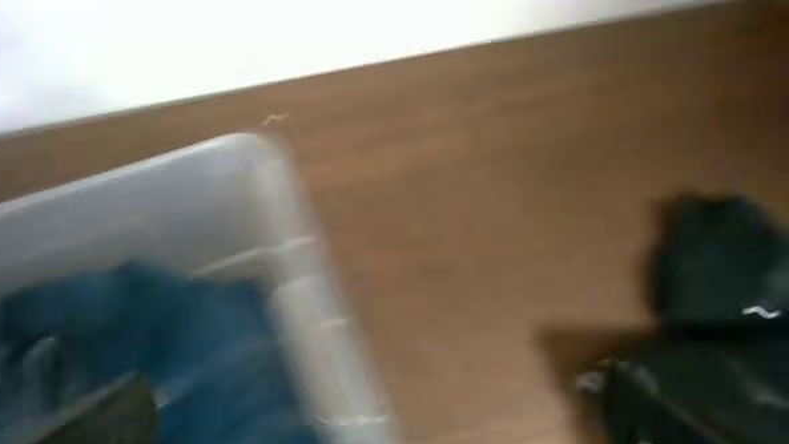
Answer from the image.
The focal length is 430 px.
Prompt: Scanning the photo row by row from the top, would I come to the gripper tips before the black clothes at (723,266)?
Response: no

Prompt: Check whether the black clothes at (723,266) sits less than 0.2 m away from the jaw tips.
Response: no

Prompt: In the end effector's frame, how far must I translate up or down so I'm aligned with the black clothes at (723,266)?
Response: down: 0.103 m

